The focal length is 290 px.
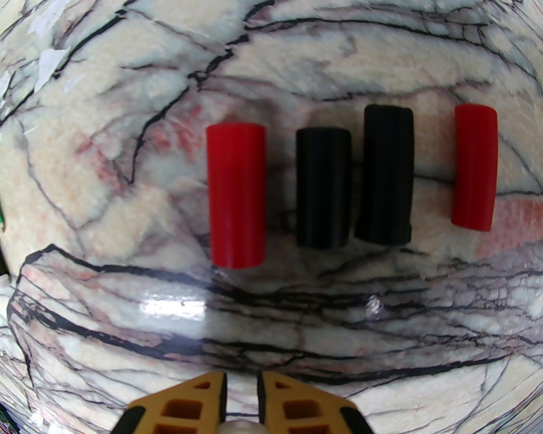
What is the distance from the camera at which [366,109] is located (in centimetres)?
6.9

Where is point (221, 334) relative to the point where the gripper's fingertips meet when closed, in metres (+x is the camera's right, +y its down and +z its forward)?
(-0.011, -0.008, 0.007)

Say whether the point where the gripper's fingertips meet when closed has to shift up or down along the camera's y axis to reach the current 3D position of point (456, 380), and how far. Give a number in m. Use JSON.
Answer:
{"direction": "down", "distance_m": 0.026}

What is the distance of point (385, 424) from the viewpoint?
0.310 feet

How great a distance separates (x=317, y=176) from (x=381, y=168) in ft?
0.06

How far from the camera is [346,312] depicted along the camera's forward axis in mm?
88

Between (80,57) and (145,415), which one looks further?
(80,57)

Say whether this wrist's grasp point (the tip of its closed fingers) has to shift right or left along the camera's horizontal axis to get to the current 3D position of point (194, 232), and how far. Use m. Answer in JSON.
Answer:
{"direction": "left", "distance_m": 0.018}

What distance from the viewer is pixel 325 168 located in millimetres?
69

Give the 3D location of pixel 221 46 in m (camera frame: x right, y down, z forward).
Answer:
(-0.008, -0.055, 0.078)

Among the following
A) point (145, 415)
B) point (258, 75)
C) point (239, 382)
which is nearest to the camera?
point (145, 415)

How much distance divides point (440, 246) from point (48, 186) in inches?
6.01

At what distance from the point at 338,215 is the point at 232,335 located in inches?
2.24

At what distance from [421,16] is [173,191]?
109 mm

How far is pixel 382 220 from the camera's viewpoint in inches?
2.71

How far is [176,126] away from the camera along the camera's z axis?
86 mm

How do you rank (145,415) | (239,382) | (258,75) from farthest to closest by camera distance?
(239,382), (258,75), (145,415)

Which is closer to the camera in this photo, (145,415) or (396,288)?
(145,415)

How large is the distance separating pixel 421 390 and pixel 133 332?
128 mm

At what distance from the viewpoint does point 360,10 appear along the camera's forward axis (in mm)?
68

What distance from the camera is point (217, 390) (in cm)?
7.2

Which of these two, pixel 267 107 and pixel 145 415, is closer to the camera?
pixel 145 415

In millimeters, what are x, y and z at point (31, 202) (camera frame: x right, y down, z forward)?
(-99, -8, 103)

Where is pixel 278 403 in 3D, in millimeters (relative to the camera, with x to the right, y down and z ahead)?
(9, 49, 64)

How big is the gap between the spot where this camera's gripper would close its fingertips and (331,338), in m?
0.03

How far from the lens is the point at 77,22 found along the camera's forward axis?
8.4cm

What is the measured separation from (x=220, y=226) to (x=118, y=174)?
0.04 m
